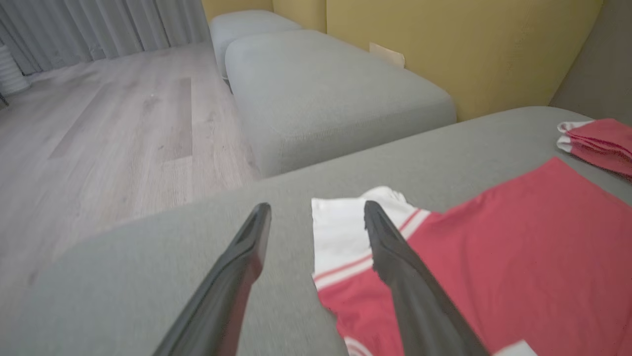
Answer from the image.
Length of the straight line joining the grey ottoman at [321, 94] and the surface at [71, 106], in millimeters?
~2104 mm
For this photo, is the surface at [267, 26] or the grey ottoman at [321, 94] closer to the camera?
The grey ottoman at [321, 94] is nearer.
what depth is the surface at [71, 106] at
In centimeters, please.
About 167.5 cm from the camera.
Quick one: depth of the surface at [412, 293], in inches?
Somewhere near 2.6 in.
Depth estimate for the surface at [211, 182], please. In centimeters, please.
Somewhere near 95.9 cm.
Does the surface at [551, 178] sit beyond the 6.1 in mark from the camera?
yes
